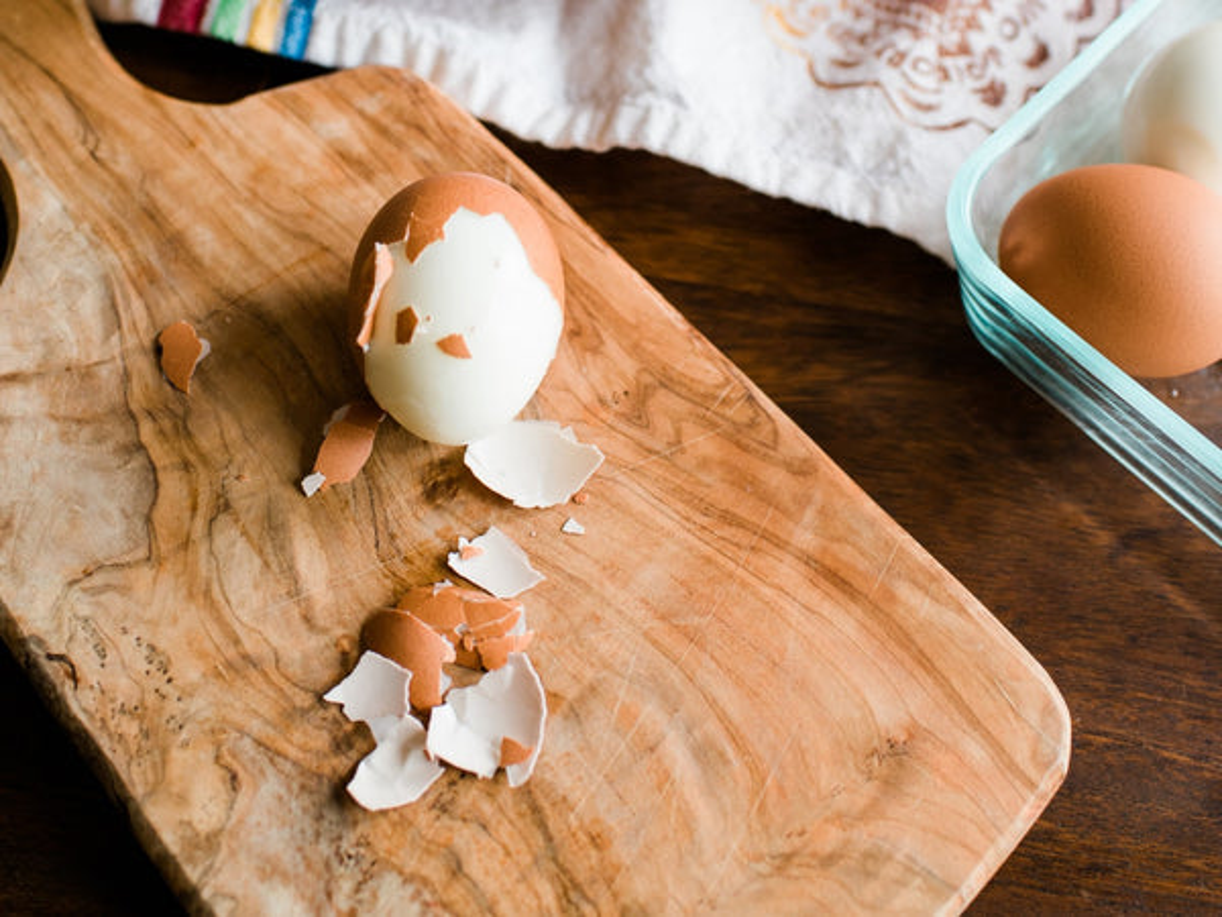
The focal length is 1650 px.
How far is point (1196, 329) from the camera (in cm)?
36.1
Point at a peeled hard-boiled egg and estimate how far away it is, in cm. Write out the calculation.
Position in the image: (457, 306)
Edge pixels: (447, 443), (465, 174)
Apparent size = sqrt((465 - 447)**2 + (443 - 174)**2) = 270 px
Physical size ~ 5.5 cm
Distance = focal length * physical size / apparent size = 1650 * 5.5 / 270 = 33.6 cm
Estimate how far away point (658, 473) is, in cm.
36.3
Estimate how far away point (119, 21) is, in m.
0.42
